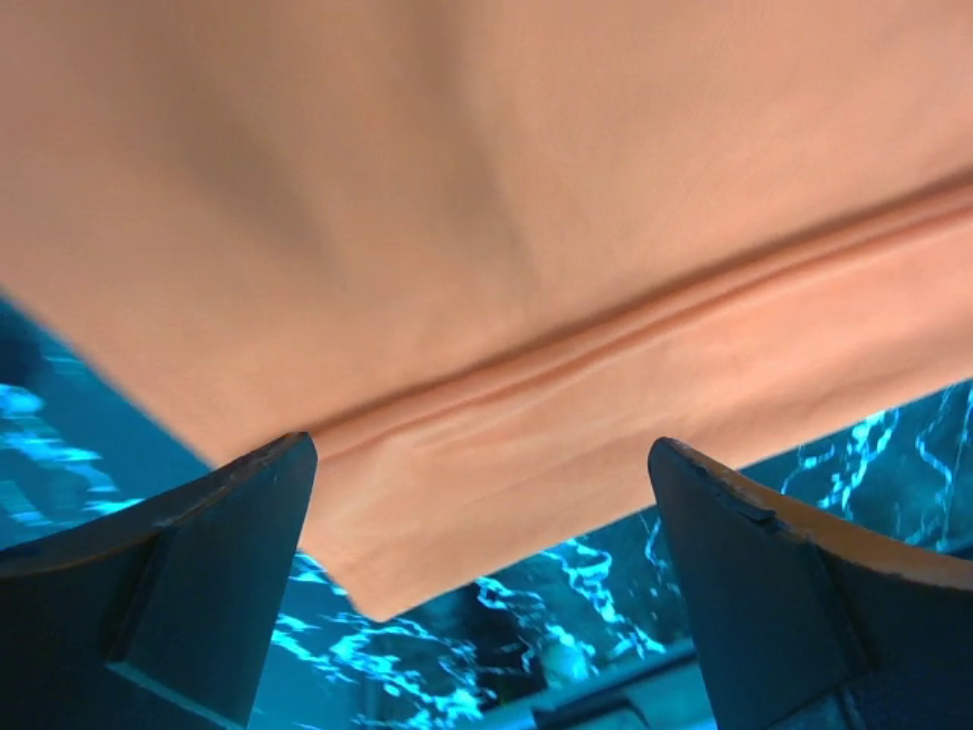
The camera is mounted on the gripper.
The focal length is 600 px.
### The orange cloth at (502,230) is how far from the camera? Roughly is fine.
19 centimetres

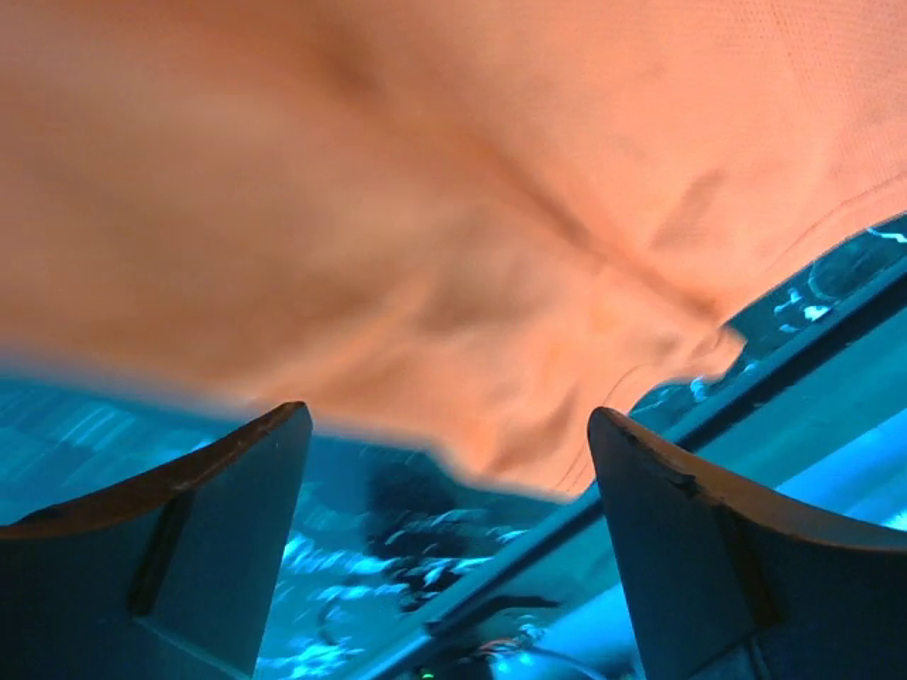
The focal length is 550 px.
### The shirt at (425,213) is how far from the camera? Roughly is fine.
15 centimetres

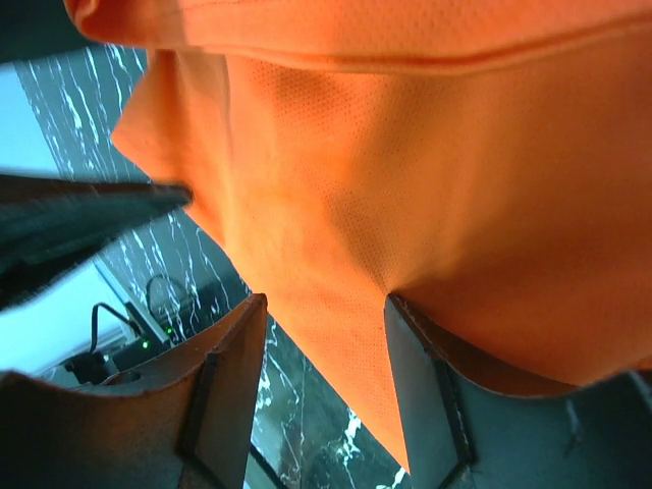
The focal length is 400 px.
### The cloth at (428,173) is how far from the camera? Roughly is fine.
11 centimetres

